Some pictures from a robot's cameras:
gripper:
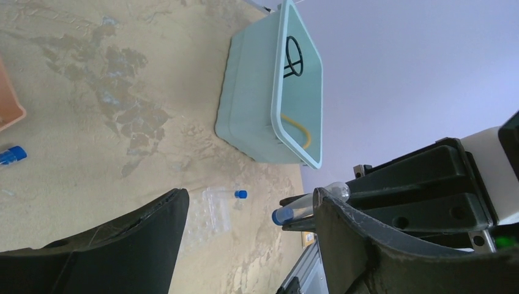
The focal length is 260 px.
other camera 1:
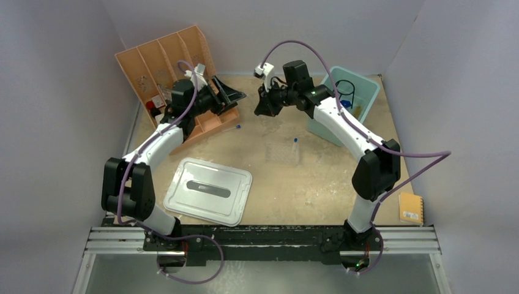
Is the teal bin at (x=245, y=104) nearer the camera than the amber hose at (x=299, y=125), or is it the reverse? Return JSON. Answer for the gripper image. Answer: {"answer": "teal bin"}
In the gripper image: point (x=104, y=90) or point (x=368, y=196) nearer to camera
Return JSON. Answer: {"answer": "point (x=368, y=196)"}
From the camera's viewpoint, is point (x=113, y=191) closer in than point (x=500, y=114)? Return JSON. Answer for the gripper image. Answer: {"answer": true}
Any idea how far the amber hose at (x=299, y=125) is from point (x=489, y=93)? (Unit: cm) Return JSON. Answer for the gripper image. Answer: {"answer_cm": 44.2}
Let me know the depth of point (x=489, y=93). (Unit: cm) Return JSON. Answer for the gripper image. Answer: {"answer_cm": 59.5}
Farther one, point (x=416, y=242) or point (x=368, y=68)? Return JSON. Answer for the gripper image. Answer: {"answer": "point (x=368, y=68)"}
